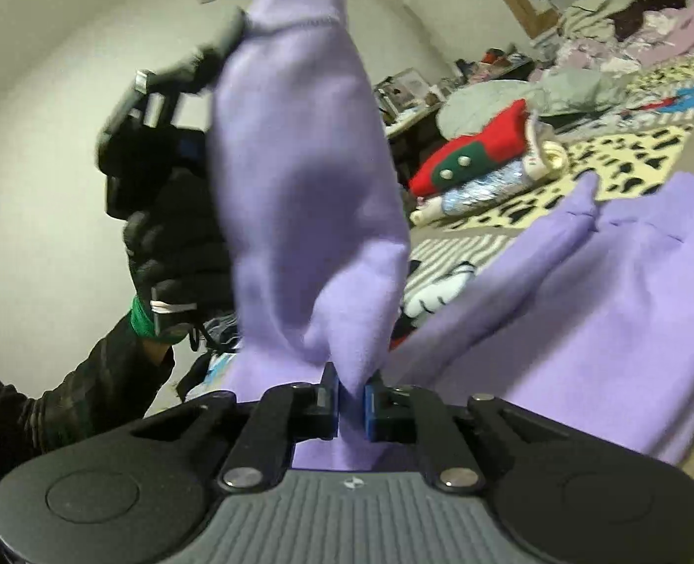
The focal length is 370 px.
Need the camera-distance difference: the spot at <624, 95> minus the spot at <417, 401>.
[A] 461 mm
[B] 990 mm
A
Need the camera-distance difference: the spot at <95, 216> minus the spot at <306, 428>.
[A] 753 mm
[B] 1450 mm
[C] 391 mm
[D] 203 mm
B
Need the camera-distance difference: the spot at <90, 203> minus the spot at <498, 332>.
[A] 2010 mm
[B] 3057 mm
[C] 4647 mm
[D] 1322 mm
D
